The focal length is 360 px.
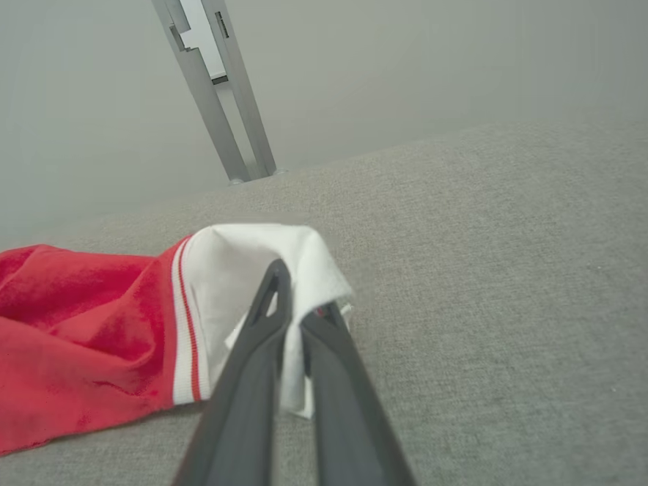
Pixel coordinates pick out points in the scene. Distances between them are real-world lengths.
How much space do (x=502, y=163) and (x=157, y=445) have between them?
0.924 feet

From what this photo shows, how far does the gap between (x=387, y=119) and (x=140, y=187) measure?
46.2cm

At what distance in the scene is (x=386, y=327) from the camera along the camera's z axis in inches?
6.99

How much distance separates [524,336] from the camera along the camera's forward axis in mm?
163

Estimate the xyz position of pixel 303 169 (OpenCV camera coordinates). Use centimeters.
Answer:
(-2.0, -7.1, 35.0)

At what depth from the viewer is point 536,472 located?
126mm

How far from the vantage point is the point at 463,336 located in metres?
0.167

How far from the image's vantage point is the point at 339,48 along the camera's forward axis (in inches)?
20.97

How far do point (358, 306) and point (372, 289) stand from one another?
0.013m

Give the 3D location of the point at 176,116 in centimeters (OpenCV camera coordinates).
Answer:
(-24.7, -21.2, 57.9)

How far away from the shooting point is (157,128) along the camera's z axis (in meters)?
0.586

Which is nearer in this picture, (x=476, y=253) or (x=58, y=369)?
(x=58, y=369)

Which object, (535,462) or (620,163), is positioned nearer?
(535,462)

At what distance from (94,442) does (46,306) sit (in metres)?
0.103

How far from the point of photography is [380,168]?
31.3 cm

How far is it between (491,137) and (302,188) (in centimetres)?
16.5

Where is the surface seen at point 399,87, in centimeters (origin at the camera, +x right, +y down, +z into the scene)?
(11.6, -24.2, 57.6)

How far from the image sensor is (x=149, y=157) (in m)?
0.616

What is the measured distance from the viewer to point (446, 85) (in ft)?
1.911

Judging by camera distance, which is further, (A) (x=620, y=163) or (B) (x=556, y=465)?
(A) (x=620, y=163)

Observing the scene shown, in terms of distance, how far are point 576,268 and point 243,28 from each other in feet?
1.668

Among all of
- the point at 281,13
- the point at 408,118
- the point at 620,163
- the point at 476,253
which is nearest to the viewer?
the point at 476,253

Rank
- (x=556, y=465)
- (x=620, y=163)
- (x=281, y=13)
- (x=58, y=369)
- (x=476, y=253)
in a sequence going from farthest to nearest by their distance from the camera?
(x=281, y=13)
(x=620, y=163)
(x=476, y=253)
(x=58, y=369)
(x=556, y=465)
